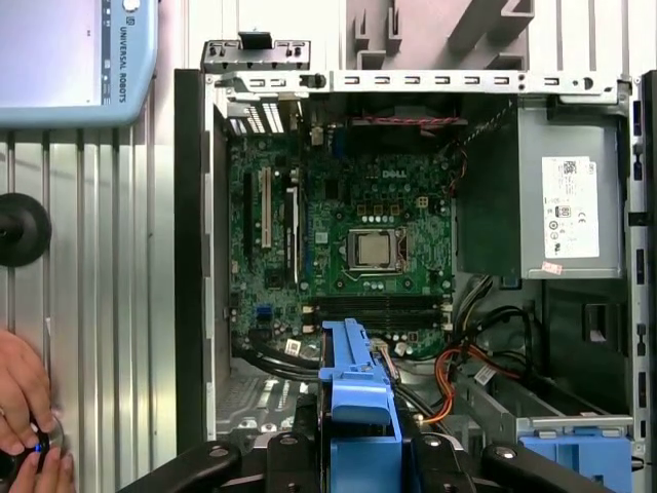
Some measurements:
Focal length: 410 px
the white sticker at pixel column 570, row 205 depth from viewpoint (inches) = 12
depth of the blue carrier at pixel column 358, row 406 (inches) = 5
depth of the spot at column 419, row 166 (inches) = 18
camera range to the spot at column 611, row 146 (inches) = 12
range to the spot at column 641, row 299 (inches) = 12
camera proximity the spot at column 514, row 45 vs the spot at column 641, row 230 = spot at column 641, row 230
